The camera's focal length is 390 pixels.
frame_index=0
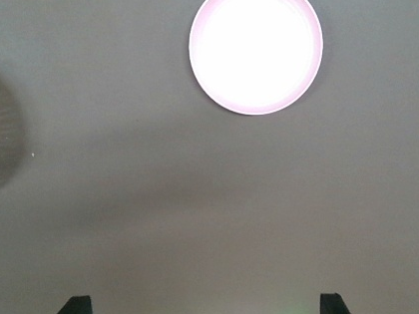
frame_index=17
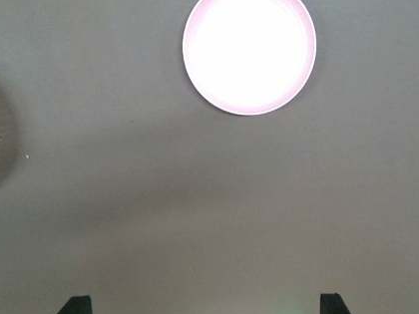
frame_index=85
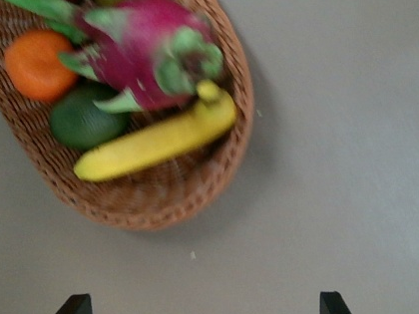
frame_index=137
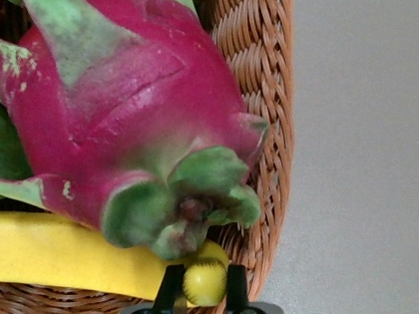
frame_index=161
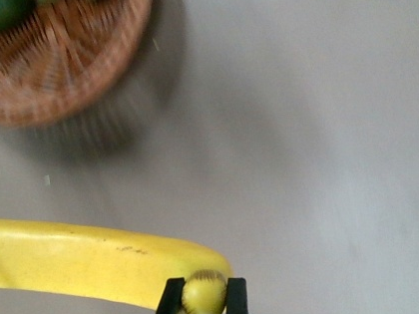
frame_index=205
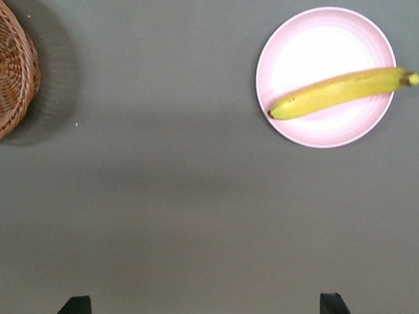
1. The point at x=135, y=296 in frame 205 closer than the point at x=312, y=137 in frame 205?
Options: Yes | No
No
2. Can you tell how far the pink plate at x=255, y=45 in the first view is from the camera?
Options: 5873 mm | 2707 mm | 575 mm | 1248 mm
575 mm
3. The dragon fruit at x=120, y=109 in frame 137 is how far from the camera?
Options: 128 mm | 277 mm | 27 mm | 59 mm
128 mm
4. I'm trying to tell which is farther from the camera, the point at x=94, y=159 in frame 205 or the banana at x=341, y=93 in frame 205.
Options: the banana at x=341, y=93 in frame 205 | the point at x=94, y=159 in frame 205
the point at x=94, y=159 in frame 205
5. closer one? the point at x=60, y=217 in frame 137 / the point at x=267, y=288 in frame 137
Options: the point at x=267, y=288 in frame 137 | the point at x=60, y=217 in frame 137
the point at x=60, y=217 in frame 137
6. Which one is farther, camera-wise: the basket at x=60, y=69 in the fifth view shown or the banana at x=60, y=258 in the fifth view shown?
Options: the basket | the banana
the basket
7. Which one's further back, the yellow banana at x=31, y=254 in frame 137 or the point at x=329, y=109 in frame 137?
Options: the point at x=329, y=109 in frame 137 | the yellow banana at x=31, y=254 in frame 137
the point at x=329, y=109 in frame 137
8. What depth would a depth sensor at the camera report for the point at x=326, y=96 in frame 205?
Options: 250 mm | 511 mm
511 mm
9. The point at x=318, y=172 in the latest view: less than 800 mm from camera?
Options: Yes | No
Yes
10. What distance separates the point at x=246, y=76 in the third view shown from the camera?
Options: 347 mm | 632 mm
347 mm
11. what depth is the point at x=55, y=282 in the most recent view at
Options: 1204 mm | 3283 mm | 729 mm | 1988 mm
729 mm
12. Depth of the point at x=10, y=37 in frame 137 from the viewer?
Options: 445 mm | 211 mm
211 mm
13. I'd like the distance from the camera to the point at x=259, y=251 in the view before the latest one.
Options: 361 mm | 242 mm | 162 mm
361 mm
